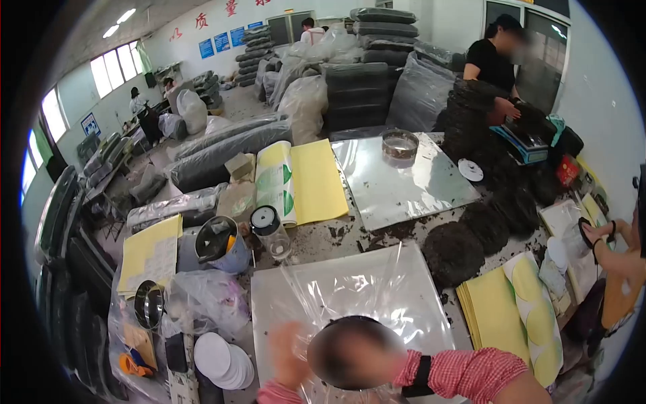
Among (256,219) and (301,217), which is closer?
(256,219)

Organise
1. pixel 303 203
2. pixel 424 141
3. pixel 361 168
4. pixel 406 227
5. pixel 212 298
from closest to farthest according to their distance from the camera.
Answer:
1. pixel 212 298
2. pixel 406 227
3. pixel 303 203
4. pixel 361 168
5. pixel 424 141

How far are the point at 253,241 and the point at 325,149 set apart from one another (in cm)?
52.1

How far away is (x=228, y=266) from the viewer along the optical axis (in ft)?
1.669

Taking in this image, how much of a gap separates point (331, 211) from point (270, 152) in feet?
1.536

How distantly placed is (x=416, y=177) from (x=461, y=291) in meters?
0.495

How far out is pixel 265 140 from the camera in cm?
95.7

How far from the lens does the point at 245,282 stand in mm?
567

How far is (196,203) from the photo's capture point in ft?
2.316

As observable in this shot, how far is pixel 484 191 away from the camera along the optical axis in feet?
2.407

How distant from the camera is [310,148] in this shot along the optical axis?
942mm

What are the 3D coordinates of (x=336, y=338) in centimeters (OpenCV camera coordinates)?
(-0.3, 26.4, 37.2)

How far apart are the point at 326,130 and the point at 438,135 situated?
1.277 m

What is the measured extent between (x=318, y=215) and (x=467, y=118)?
31.75 inches

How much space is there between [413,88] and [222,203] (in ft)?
6.621

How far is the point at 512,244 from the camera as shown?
56.4 centimetres

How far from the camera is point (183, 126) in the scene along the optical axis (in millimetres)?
2632

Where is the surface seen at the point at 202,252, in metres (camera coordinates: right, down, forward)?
(-0.383, 0.117, 0.486)

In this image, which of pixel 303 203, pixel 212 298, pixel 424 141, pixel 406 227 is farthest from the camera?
pixel 424 141

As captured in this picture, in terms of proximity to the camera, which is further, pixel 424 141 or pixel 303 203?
pixel 424 141

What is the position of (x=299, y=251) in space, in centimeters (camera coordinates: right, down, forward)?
(-12.2, 12.9, 63.4)

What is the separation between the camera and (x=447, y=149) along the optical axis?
901 millimetres
